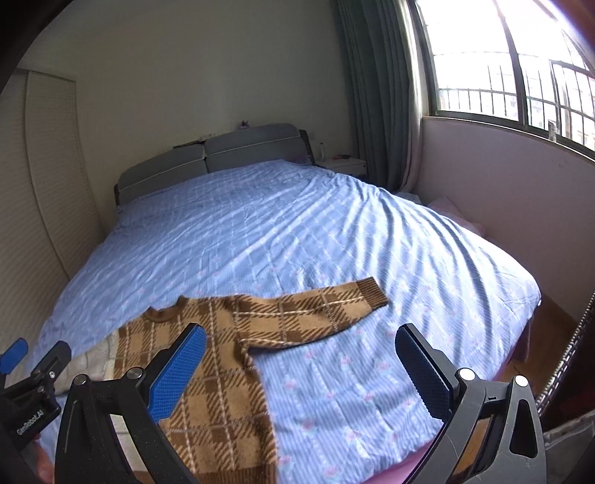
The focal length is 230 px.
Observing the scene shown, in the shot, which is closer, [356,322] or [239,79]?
[356,322]

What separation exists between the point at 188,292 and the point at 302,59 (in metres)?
2.49

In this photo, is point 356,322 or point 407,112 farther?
point 407,112

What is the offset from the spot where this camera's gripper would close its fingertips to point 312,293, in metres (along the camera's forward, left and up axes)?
(0.374, -0.026, -0.048)

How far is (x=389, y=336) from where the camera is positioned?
15.24 inches

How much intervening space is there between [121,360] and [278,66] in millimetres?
2575

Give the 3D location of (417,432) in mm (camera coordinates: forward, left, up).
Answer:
(230, -172, -261)

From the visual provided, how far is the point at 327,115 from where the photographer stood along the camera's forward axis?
2130mm

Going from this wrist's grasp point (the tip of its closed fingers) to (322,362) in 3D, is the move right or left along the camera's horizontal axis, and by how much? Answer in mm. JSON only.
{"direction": "right", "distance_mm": 37}

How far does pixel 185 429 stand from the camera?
0.869ft

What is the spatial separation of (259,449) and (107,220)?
2.68 meters

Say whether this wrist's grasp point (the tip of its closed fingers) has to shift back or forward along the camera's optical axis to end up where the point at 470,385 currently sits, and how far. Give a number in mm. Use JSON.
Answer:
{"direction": "back", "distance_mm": 76}

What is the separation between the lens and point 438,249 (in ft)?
1.86

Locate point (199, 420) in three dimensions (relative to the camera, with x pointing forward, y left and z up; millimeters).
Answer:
(282, 169, -274)

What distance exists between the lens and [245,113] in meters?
1.90

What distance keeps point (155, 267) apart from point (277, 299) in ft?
1.59

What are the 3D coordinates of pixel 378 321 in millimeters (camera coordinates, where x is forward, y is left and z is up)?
(424, -154, -130)

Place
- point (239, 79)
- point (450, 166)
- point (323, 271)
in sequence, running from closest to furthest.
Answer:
point (323, 271) < point (450, 166) < point (239, 79)

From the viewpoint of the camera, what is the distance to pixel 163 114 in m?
1.61

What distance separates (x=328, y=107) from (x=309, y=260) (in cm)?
219.7

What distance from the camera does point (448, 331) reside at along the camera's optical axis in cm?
36.7

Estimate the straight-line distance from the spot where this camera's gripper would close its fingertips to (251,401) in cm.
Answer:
27.6

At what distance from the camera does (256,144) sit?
1.83m

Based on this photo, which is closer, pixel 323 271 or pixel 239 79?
pixel 323 271

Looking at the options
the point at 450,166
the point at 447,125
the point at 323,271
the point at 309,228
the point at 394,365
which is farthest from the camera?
the point at 450,166

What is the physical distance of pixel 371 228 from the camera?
703mm

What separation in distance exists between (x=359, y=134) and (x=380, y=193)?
4.807 feet
